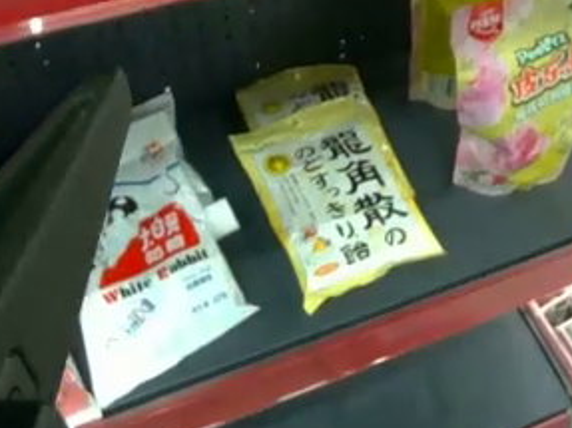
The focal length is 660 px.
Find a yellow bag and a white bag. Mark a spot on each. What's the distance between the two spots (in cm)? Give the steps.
Yellow bag: at (347, 194), depth ≈ 58.1 cm
White bag: at (158, 263), depth ≈ 52.5 cm
Difference across the image ≈ 16.1 cm
Depth difference = 58.1 - 52.5 = 5.6 cm
Straight-line distance = √(difference across the image² + depth difference²) = √(16.1² + 5.6²) = 17.0 cm
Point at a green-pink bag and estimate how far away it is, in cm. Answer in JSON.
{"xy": [537, 84], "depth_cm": 54.4}
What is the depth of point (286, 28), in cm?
65.7
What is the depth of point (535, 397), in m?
0.87
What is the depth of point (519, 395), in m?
0.87
